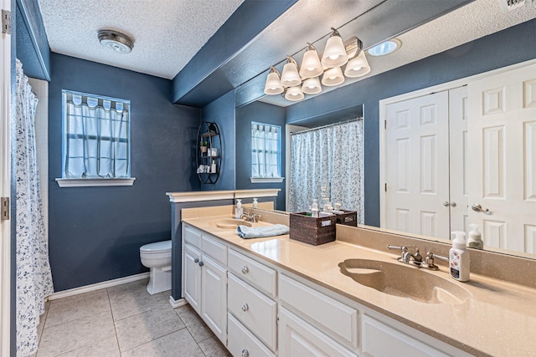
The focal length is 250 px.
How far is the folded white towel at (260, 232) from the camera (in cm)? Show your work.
Opposite edges: (237, 232), (289, 230)
Real size ≈ 35.4 cm
Size in pixels = √((289 - 237)² + (232 - 230)²) = 52 px
Distance from the camera = focal length · real size / size in pixels = 250 · 35.4 / 52 = 170.2 cm
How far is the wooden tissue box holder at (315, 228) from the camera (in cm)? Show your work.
Opposite edges: (289, 228), (336, 228)
Real size ≈ 27.7 cm
Size in pixels = 336 - 289 = 47 px
Distance from the camera = focal length · real size / size in pixels = 250 · 27.7 / 47 = 147.3 cm
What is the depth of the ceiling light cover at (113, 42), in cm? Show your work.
Opposite edges: (97, 33), (133, 47)
Real size ≈ 33.6 cm
Size in pixels = √((133 - 97)² + (47 - 33)²) = 39 px
Distance from the camera = focal length · real size / size in pixels = 250 · 33.6 / 39 = 215.4 cm
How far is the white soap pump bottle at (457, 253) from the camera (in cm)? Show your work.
Opposite edges: (458, 231), (459, 281)
Real size ≈ 19.0 cm
Size in pixels = √((459 - 458)² + (281 - 231)²) = 50 px
Distance from the camera = focal length · real size / size in pixels = 250 · 19.0 / 50 = 95.0 cm
